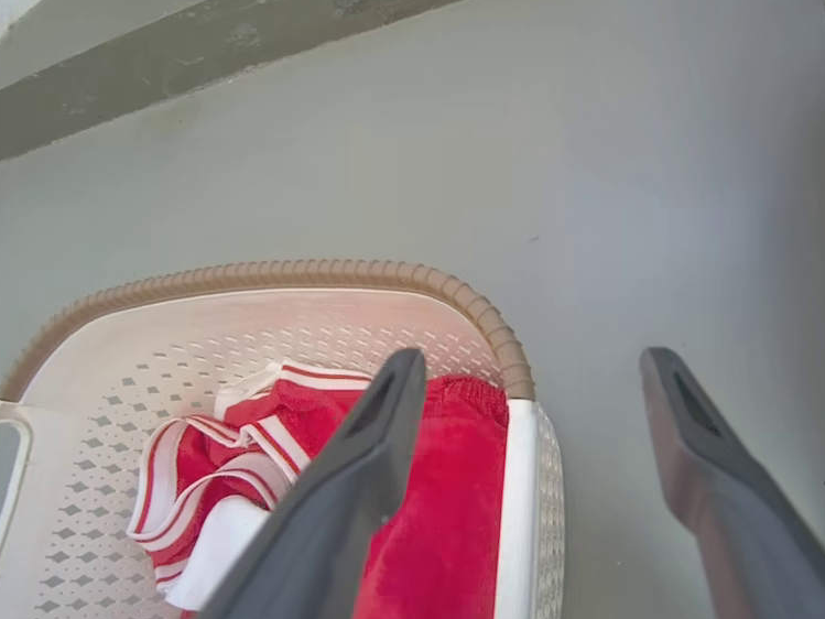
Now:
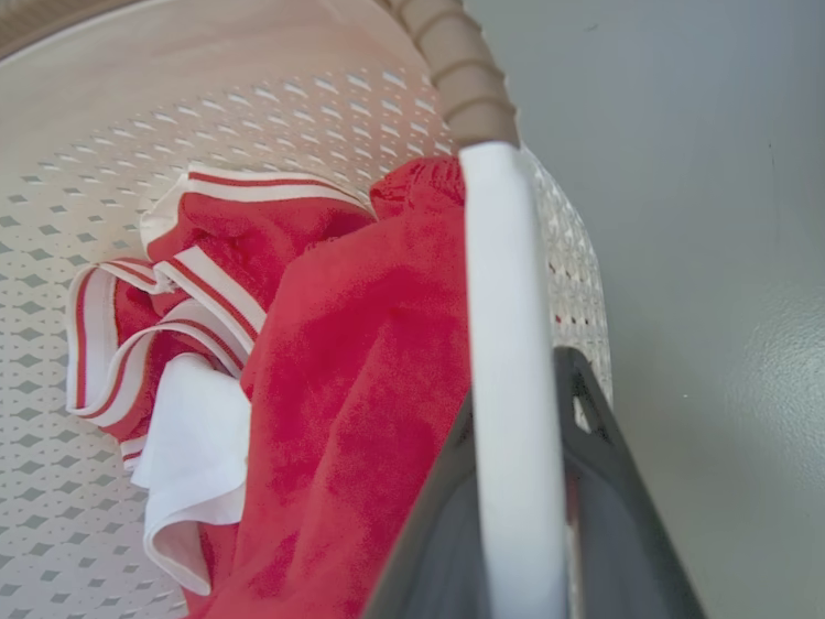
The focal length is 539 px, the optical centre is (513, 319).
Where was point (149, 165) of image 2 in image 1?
[250, 355]
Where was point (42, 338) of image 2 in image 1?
[120, 473]
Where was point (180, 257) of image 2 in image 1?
[262, 422]
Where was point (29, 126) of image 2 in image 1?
[185, 325]
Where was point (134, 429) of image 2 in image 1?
[174, 555]
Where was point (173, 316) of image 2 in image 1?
[234, 465]
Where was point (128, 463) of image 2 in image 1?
[161, 585]
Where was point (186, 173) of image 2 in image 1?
[278, 364]
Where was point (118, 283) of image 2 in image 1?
[188, 434]
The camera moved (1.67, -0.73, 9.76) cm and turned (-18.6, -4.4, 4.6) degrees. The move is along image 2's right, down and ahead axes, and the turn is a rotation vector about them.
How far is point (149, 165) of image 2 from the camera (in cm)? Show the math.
Same point in image 1: (250, 355)
Lens distortion: too large to triangulate
Depth by eye ≈ 21.0 cm
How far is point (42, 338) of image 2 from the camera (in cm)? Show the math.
Same point in image 1: (120, 473)
Lens distortion: too large to triangulate
Depth by eye ≈ 23.2 cm
